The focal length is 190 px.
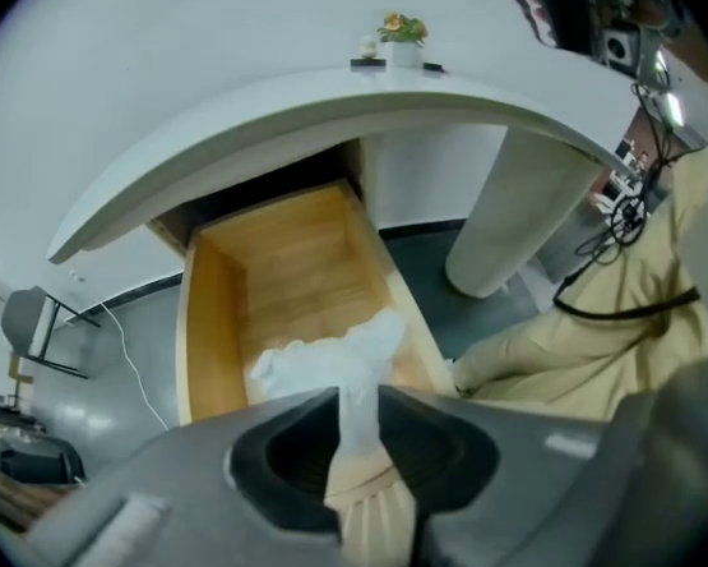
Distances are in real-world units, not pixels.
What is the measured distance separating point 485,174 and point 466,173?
0.128 metres

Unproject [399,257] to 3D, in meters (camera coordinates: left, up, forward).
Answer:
(-0.241, 0.138, 0.993)

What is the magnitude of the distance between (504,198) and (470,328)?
22.43 inches

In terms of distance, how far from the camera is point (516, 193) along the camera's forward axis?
1.333 ft

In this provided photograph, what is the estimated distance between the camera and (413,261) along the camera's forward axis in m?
0.974

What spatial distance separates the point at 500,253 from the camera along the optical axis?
575mm

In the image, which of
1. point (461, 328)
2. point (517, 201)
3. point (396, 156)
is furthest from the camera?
point (461, 328)

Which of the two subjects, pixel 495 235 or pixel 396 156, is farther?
pixel 396 156

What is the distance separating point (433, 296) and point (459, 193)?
566 millimetres

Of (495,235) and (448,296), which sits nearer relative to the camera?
(495,235)

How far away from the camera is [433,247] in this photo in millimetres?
1023

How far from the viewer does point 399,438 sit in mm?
82

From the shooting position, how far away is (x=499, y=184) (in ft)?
1.440

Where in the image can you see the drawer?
(213, 340)

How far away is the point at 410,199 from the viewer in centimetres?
87.8

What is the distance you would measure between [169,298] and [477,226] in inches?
60.51

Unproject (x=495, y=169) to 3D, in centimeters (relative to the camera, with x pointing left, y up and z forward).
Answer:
(-39.7, 32.4, 43.0)

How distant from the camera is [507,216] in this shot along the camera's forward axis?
477 millimetres
